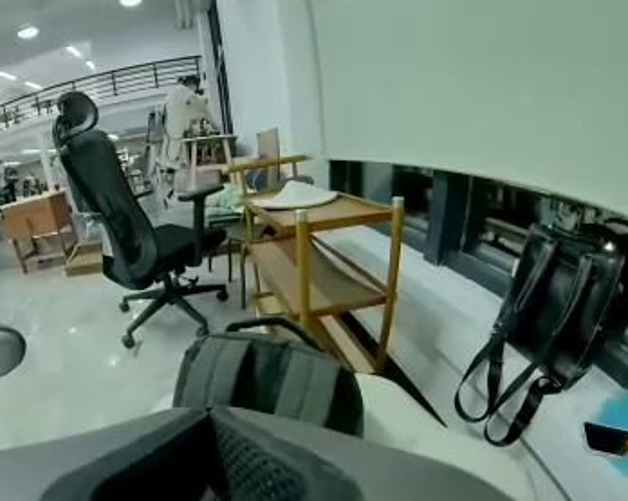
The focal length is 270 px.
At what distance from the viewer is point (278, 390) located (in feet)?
1.107

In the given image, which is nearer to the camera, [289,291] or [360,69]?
[289,291]

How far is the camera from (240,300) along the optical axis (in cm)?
152.9

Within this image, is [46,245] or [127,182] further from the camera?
[46,245]

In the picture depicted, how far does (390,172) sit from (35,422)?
2.354 meters

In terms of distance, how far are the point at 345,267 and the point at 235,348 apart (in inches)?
24.98

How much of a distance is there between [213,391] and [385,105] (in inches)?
48.55

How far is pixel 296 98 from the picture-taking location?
1579mm

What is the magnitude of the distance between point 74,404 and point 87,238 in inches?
80.24

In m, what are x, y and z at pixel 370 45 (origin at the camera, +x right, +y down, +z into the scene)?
(0.302, -0.878, 1.114)

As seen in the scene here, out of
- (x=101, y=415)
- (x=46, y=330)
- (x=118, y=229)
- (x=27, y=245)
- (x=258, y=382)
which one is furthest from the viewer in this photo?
(x=27, y=245)

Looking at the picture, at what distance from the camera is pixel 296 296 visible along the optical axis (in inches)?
29.40

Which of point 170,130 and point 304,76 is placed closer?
point 304,76

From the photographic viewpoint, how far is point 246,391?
33.8 centimetres

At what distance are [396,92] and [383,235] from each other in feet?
2.190

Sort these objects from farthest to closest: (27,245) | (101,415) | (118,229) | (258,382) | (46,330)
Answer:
(27,245), (46,330), (118,229), (101,415), (258,382)

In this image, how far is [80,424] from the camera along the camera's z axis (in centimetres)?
62.9

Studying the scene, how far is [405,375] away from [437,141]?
79.6 centimetres

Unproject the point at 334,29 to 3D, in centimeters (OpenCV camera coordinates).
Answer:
(18.9, -115.3, 130.6)

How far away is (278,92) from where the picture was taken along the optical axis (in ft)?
5.603

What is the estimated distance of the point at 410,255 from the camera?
121.7cm

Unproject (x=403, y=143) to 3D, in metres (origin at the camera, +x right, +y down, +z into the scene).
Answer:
(0.367, -0.419, 1.113)

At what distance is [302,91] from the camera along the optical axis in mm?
1575
